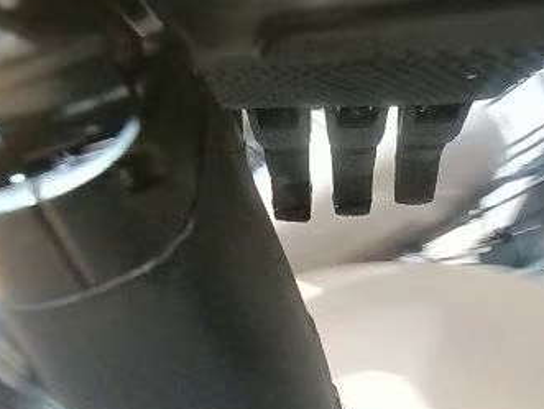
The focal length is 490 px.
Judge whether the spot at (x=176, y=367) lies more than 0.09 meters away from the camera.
no

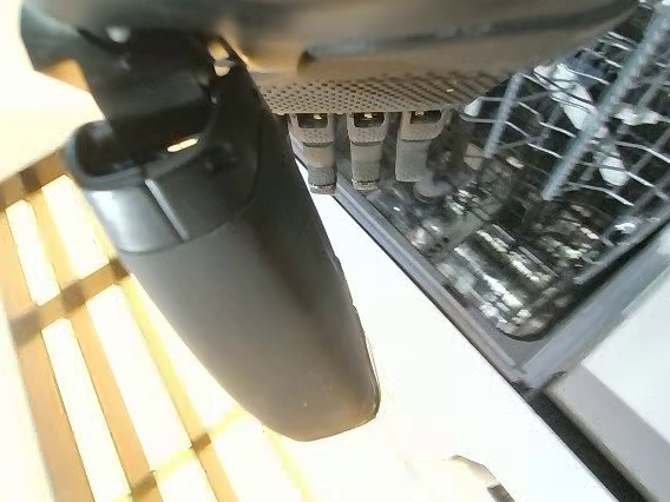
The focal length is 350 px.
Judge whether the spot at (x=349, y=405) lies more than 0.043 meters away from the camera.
yes

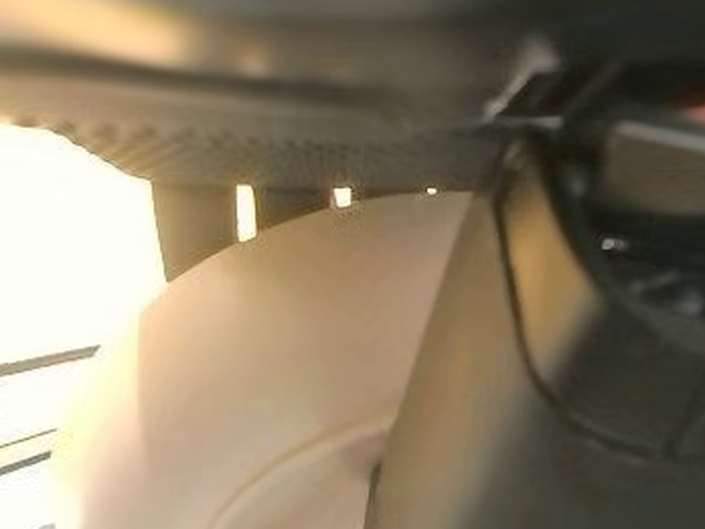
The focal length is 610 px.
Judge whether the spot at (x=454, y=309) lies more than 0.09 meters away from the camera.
no

